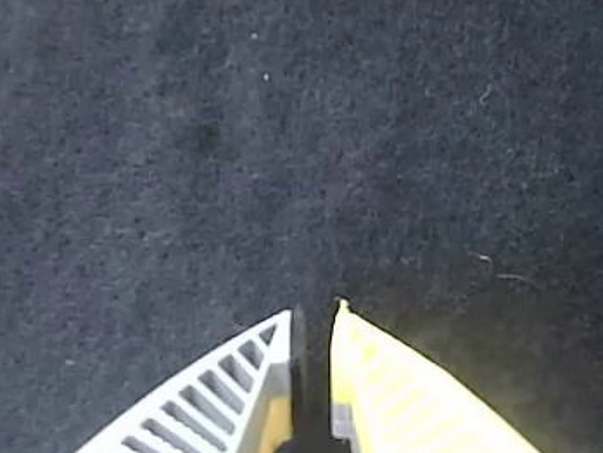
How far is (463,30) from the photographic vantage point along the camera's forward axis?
0.456 ft

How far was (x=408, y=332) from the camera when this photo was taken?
0.136 m

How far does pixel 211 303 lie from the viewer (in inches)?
5.48

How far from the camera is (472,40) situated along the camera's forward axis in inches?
5.46

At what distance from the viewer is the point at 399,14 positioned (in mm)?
140

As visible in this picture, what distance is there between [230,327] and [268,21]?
55 millimetres

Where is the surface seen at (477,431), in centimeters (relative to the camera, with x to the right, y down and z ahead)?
(2.2, 2.5, 9.7)

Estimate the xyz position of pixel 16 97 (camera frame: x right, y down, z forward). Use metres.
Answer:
(-0.052, -0.023, 0.145)

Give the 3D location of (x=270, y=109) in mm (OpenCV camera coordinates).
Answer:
(-6, -21, 141)

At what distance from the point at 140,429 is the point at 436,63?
80 millimetres

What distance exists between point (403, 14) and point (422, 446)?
0.079 meters

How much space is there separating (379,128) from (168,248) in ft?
0.141

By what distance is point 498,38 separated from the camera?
13.8 centimetres

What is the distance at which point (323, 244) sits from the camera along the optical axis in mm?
138

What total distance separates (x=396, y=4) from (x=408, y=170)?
3.0 centimetres

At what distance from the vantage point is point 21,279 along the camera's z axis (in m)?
0.143

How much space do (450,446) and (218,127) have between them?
0.237 feet

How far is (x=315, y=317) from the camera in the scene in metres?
0.137
